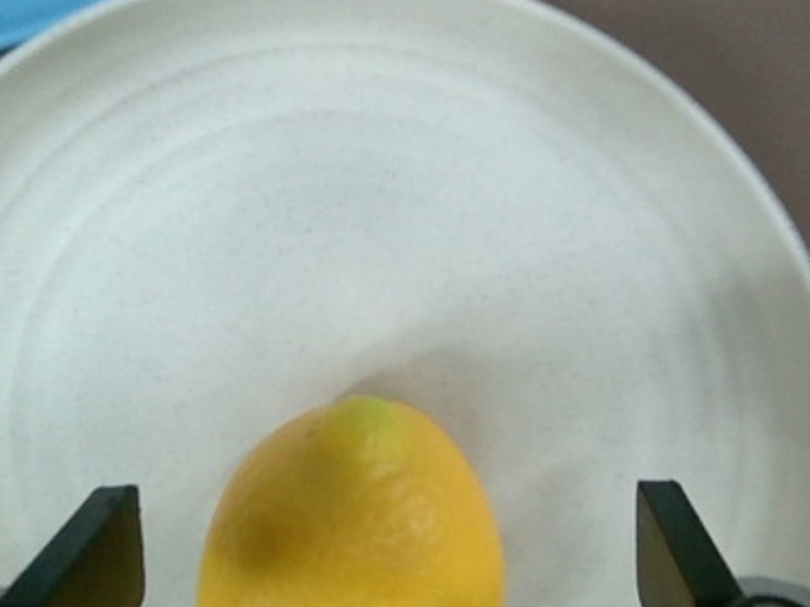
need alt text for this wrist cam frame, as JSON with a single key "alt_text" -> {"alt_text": "A yellow lemon-like fruit on an off-white plate, with dark gripper fingers at the lower left and right."}
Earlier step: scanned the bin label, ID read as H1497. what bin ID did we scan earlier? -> The bin ID scanned earlier was H1497.
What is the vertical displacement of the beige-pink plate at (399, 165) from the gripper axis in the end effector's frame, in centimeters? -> up: 6.3
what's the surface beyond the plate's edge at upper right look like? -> plain brownish surface
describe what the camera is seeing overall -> A yellow, lemon-like fruit with a greenish tip sits on a large off-white plate, partly cut off by the bottom of the frame. Two dark gripper fingers show at the lower corners, one on each side of the fruit. There's a brownish surface beyond the plate at the upper right and a bit of something blue at the upper left.
